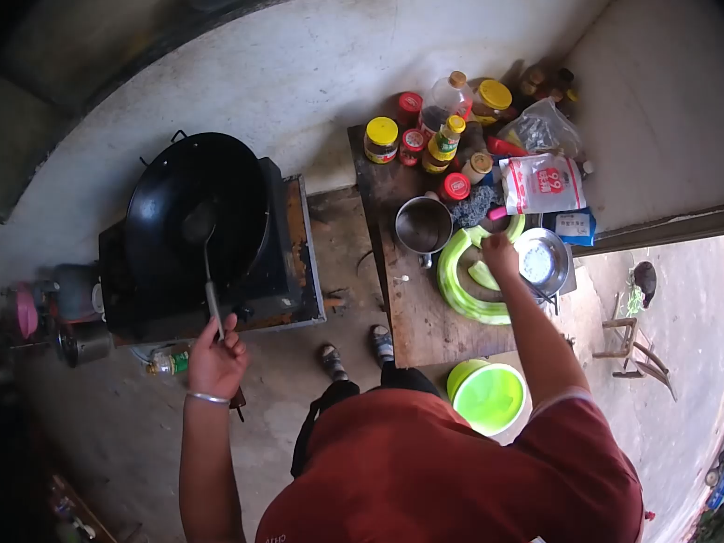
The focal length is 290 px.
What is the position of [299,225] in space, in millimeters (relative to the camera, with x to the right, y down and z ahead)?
(-160, -118, 713)

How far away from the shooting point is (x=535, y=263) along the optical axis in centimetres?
67.7

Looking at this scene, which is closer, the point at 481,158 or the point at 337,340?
the point at 481,158

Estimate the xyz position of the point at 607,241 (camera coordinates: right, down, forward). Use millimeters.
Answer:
(934, -122, 786)

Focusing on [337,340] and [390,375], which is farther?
[337,340]

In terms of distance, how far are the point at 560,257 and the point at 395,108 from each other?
62.8cm

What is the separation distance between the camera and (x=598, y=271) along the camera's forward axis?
4.455 ft

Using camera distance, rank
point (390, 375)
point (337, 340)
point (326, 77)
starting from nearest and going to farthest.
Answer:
point (326, 77) < point (390, 375) < point (337, 340)

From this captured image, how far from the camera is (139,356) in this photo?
1075 mm

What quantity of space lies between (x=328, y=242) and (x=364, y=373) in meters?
0.632

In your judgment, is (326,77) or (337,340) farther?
(337,340)

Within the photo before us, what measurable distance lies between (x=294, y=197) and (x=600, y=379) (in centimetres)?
196.6

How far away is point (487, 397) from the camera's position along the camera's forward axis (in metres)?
1.107

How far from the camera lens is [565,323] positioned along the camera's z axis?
4.165 ft

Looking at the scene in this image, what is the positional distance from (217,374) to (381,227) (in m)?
0.517

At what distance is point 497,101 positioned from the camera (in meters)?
0.585

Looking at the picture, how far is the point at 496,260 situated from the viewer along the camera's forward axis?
1.630 ft

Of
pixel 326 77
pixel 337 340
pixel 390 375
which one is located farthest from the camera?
pixel 337 340

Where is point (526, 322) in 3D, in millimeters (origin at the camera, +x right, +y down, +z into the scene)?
(260, 80, 396)

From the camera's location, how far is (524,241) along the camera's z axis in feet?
2.182

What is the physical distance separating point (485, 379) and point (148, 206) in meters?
1.309

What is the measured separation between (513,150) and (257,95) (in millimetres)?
673

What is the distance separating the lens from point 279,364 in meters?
1.274
